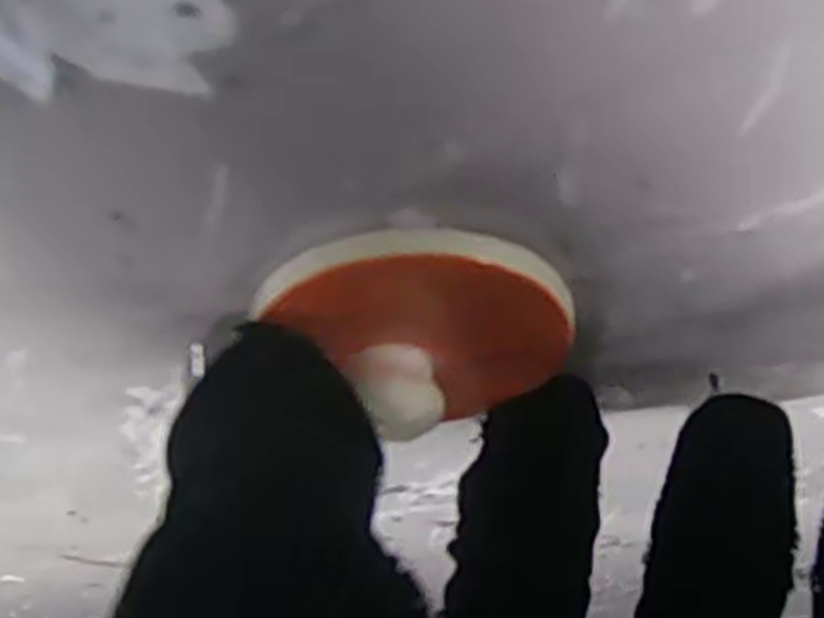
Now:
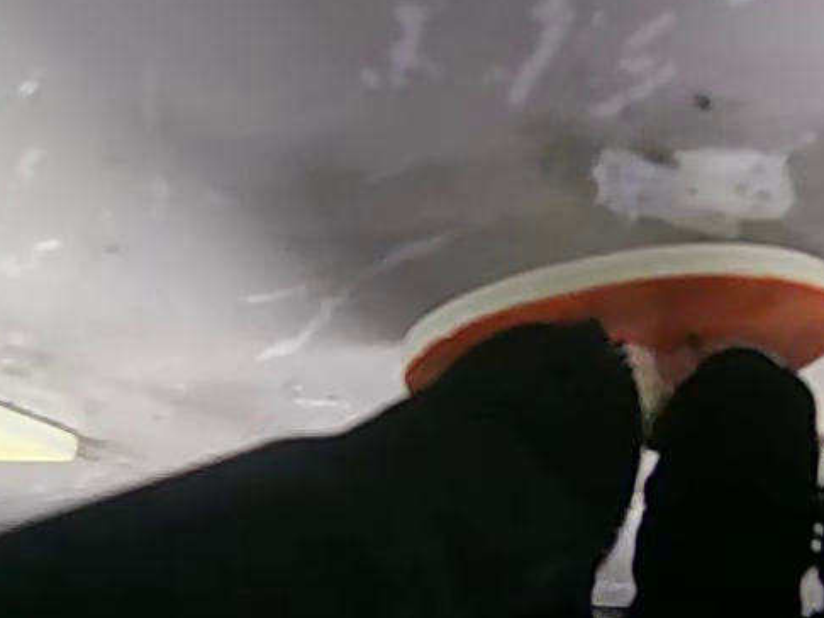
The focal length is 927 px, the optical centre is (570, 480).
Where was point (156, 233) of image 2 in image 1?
out of view
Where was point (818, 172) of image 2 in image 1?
out of view
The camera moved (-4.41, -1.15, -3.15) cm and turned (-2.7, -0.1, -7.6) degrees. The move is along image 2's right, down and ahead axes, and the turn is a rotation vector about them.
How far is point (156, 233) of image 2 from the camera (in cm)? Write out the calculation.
Match in image 1: out of view, so can't triangulate
Depth ≈ 12.2 cm
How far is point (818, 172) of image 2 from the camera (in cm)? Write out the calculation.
Match in image 1: out of view, so can't triangulate
Depth ≈ 9.4 cm
